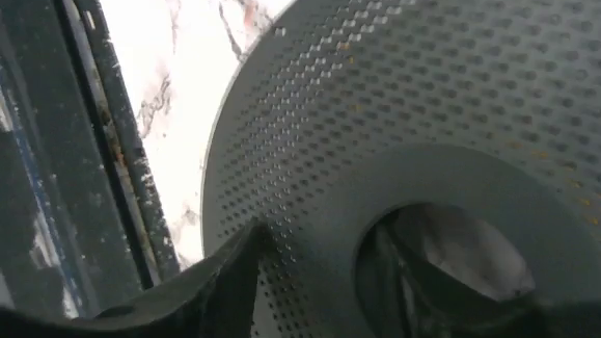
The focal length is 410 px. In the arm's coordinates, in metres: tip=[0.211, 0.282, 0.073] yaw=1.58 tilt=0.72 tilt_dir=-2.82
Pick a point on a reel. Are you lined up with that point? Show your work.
Reel: pixel (467, 61)
Spot straight below the gripper: (320, 229)
Offset right in the picture ≈ 0.050 m
Offset up in the picture ≈ 0.059 m
Picture right, in the arm's axes = (cos(yaw), sin(yaw)) = (cos(1.58), sin(1.58)) = (-0.009, 1.000)
Picture up, in the arm's axes = (-sin(yaw), cos(yaw)) = (-1.000, -0.009)
Move = offset right × picture right + offset up × picture up = 0.050 × (-0.009, 1.000) + 0.059 × (-1.000, -0.009) = (-0.059, 0.049) m
New position = tip + move = (0.211, 0.282) + (-0.059, 0.049) = (0.152, 0.331) m
Distance to move = √((-0.059)² + 0.049²) = 0.077 m
Lined up (within 0.02 m)? 0.077 ≥ 0.02, so no
